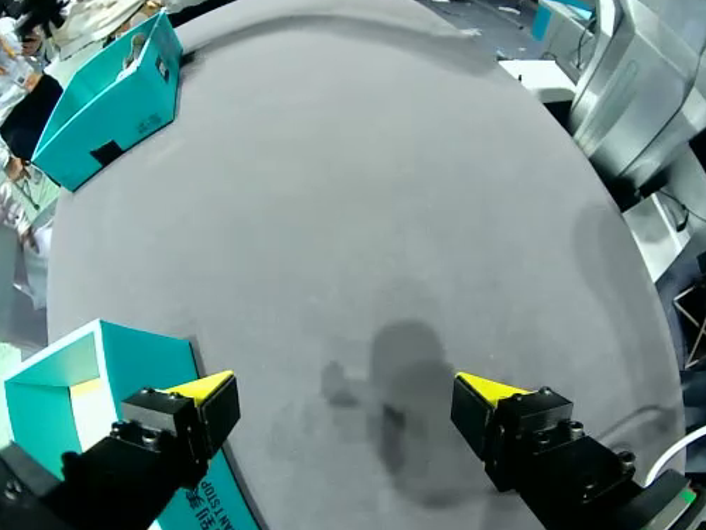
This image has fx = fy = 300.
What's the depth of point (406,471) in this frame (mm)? 243
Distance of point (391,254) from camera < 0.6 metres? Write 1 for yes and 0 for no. 1
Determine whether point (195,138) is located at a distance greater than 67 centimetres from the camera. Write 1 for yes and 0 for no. 0
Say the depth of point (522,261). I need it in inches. 11.9
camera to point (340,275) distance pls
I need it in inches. 12.3
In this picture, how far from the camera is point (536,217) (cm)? 32.0
